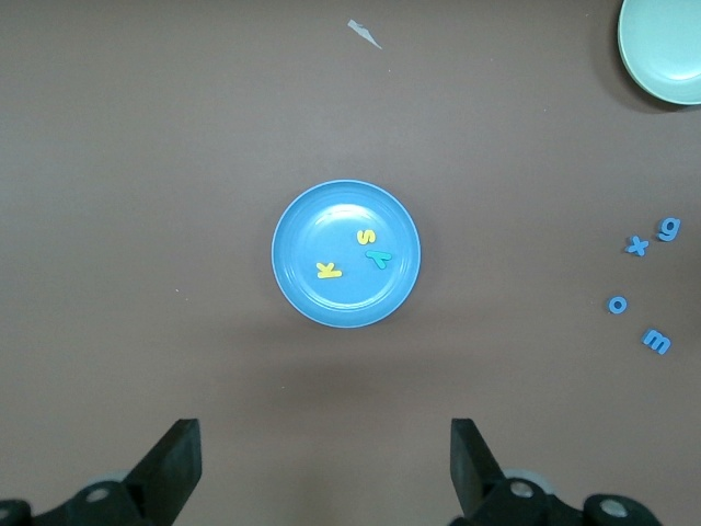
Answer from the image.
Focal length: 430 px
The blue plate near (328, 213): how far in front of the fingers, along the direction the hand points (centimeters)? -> 42.3 centimeters
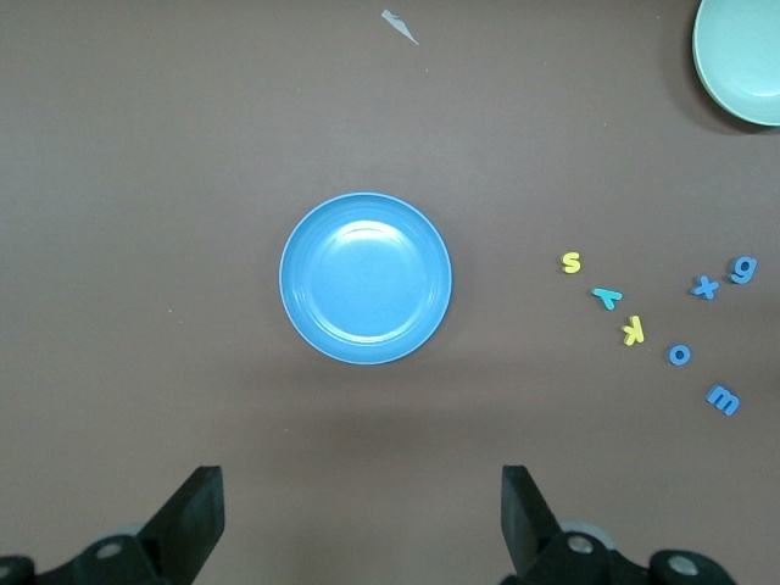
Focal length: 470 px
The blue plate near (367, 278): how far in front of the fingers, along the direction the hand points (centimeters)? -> 40.2 centimeters
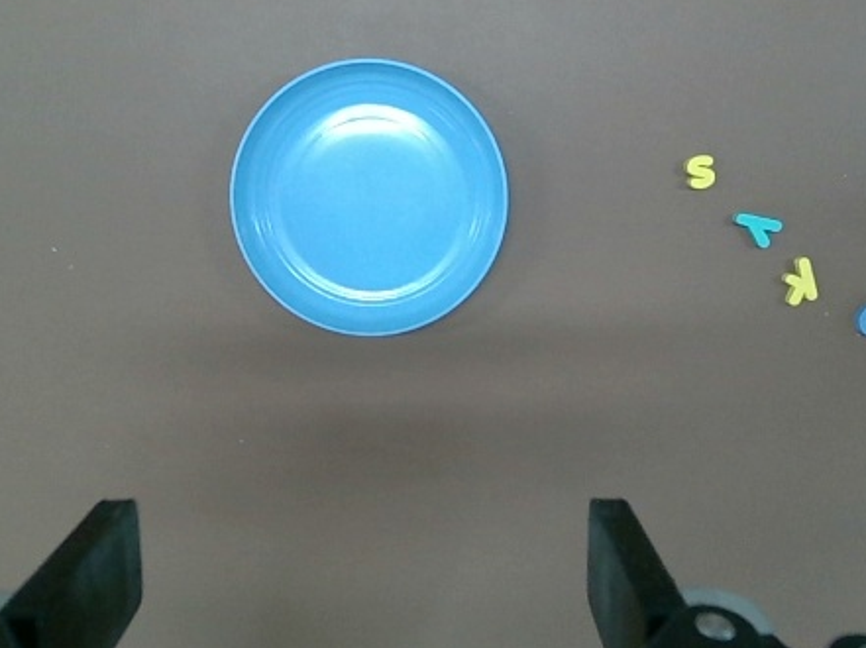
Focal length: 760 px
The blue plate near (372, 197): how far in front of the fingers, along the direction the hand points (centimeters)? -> 40.2 centimeters
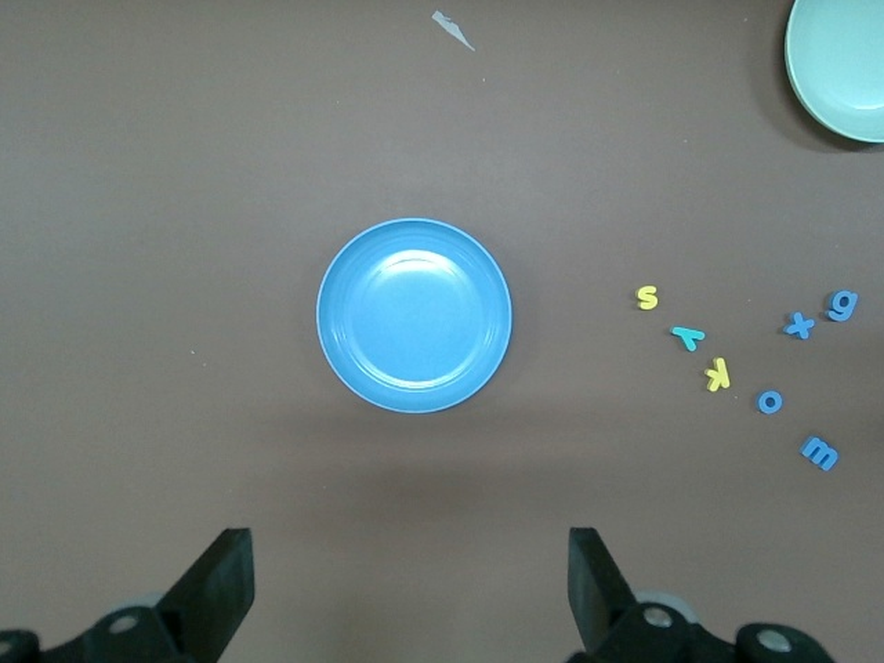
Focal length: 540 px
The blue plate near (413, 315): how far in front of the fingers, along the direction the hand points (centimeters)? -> 40.2 centimeters
